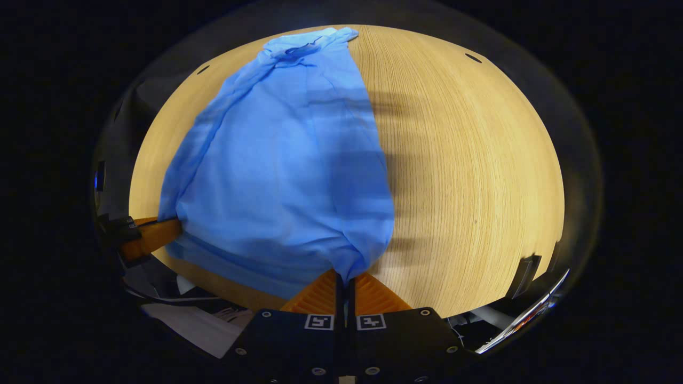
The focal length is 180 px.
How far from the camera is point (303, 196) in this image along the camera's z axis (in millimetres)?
151

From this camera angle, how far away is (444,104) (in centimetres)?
16.8

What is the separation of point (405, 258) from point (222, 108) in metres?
0.32

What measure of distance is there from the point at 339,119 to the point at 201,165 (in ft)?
0.61

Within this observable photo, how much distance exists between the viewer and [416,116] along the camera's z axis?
0.17m

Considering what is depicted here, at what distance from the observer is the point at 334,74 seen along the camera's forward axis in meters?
0.17

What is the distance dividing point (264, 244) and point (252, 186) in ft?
0.22

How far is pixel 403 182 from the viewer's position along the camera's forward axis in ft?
0.51

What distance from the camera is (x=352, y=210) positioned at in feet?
0.47

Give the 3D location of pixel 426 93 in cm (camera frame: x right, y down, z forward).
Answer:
(11.4, -15.9, 17.3)

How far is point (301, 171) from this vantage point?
6.11 inches

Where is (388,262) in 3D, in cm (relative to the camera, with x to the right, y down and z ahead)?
(4.3, 7.0, 14.5)

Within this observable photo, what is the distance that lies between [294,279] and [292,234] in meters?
0.05

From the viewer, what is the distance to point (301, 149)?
0.16m

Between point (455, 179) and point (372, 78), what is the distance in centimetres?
18.5

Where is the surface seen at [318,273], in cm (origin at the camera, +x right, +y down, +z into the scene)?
(-2.2, 8.1, 14.1)

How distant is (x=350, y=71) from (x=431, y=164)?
0.18m

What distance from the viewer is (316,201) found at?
0.490ft
